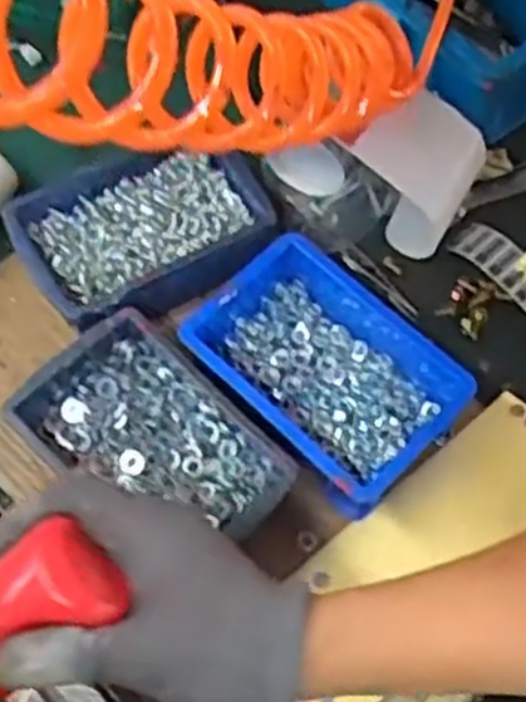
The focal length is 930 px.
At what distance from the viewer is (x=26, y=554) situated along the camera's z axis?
0.359m

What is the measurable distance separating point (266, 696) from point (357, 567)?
15.1 cm

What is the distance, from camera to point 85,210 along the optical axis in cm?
58.9

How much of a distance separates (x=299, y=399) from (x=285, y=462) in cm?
6.6

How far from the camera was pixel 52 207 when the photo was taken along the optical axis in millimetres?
585

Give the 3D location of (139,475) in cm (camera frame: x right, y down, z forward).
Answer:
(-6.7, 6.8, 51.2)

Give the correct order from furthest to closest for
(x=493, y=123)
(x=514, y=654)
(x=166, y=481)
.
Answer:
(x=493, y=123), (x=166, y=481), (x=514, y=654)

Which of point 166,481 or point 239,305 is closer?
point 166,481

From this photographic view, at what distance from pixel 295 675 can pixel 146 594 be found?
6.9 centimetres

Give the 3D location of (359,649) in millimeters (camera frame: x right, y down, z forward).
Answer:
(38, 119, 366)

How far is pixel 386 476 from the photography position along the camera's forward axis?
1.676 feet

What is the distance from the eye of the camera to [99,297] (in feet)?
1.839

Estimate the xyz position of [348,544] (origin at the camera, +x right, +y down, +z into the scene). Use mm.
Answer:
(48, 108, 518)

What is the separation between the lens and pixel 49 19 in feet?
0.998

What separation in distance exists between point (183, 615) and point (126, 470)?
0.526ft

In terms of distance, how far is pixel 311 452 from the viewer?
49.3 cm

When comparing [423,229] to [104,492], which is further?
[423,229]

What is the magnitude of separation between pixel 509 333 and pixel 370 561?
175mm

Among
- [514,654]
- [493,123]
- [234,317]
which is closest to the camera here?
[514,654]

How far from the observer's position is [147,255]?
22.60 inches

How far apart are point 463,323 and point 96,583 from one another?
0.313 metres

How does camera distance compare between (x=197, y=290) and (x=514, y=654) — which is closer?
(x=514, y=654)

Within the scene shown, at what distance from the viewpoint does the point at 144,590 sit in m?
0.365
